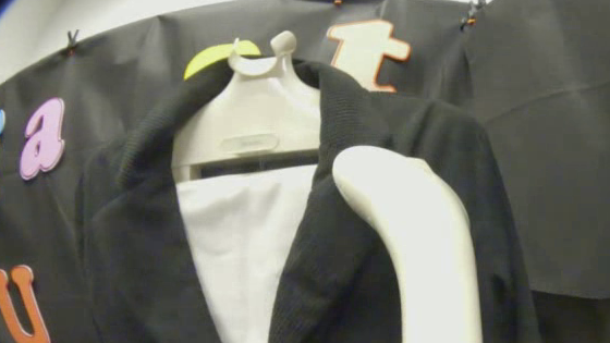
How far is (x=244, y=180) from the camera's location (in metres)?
0.23

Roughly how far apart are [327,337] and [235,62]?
228mm

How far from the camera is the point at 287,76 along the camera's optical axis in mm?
256

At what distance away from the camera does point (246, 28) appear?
2.384 ft

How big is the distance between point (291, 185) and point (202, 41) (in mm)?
660

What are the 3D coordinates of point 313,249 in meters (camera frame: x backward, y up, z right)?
(-0.194, -0.049, 0.004)

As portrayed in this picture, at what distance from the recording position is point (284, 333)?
187 millimetres

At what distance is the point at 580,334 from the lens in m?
0.34

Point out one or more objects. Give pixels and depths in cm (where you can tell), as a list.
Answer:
- dark jacket [355,295]: 20.1 cm
- garment steamer [424,316]
- hanger [249,121]

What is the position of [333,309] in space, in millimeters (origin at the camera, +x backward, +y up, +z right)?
(-191, -91, 13)

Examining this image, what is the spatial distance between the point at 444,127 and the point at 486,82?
52.8 cm

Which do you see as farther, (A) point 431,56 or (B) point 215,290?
(A) point 431,56

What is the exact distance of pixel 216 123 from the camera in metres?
0.25

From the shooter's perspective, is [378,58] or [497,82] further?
[378,58]

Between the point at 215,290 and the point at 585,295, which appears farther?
the point at 585,295

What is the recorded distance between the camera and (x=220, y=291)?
0.694 ft

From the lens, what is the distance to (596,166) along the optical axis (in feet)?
1.17

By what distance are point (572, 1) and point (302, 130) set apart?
546 millimetres
